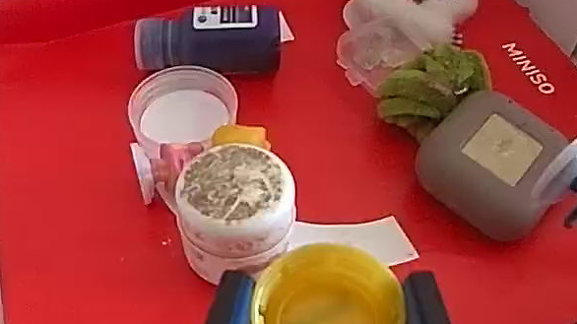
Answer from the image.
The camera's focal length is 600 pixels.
(1) Scanning sideways across the image, starting from which edge, left or right, would the green scrunchie turn up later?
Solution: left
(2) If you cut the photo vertically between the dark blue bottle at pixel [209, 40] and the green scrunchie, would the green scrunchie be on the right-hand piece?
Solution: yes
(3) If you rotated the image a full 360 degrees, which side of the yellow cap at pixel [329, 321] would the cream jar be on, right or left?
Solution: left
(4) Turn this photo 90° to the right: does the yellow cap at pixel [329, 321] end up above or below the dark blue bottle at pixel [209, 40]?
Solution: below
(5) Rebuilding this photo as paper cutout layers, should the yellow cap at pixel [329, 321] be placed in front of the green scrunchie?
Solution: yes
